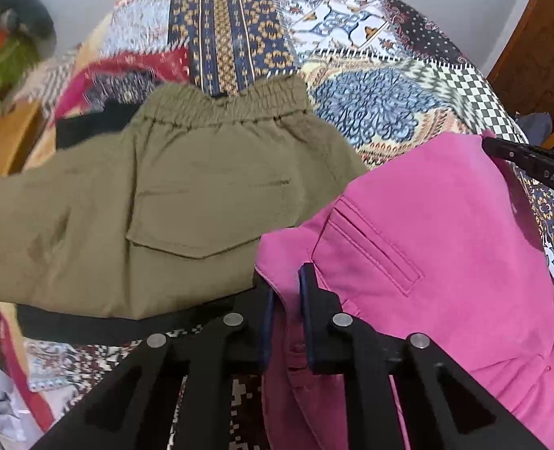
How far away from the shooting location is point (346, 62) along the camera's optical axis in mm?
260

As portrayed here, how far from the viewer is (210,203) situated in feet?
0.54

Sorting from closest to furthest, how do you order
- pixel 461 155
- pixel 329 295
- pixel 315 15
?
pixel 329 295, pixel 461 155, pixel 315 15

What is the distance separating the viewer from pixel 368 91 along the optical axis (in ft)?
0.69

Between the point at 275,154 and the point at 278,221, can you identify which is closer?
the point at 278,221

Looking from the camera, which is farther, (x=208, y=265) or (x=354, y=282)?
(x=208, y=265)

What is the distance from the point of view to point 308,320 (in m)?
0.08

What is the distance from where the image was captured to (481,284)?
0.10 meters

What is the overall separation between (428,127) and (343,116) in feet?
0.26

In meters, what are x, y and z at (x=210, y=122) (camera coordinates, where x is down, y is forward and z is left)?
(-0.087, 0.196, 0.058)

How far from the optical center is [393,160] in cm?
12.4

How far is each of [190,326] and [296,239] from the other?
0.09 m

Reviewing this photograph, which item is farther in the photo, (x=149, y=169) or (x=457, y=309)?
(x=149, y=169)

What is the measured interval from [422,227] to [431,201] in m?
0.02

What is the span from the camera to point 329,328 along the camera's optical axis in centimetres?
7.6

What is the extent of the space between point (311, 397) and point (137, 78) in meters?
0.36

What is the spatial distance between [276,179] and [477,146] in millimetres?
156

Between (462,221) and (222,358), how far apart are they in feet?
0.43

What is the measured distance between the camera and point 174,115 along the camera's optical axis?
0.19 metres

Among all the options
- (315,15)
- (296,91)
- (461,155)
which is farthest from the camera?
(315,15)

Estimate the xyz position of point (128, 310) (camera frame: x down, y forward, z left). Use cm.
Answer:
(5.9, 14.1, 10.0)

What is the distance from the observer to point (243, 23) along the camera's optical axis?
0.30 meters

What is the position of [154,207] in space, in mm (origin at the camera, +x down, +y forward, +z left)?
(-12, 166, 89)
